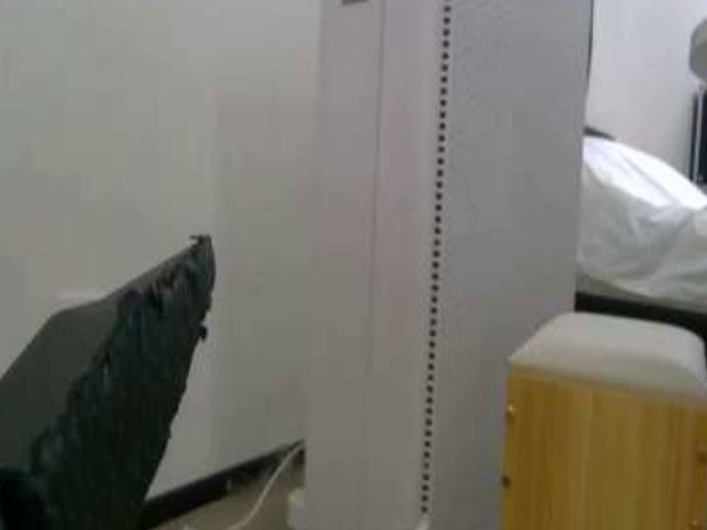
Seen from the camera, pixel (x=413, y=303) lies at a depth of 1001 millimeters.
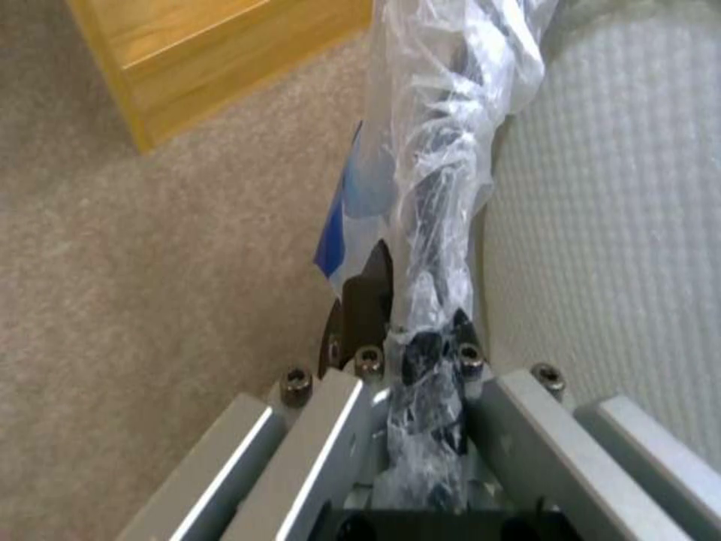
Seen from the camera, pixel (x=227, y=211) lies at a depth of 413 millimeters.
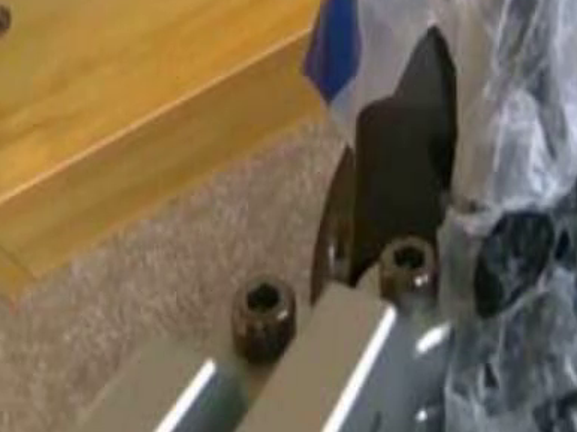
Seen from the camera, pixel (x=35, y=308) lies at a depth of 439 millimeters.
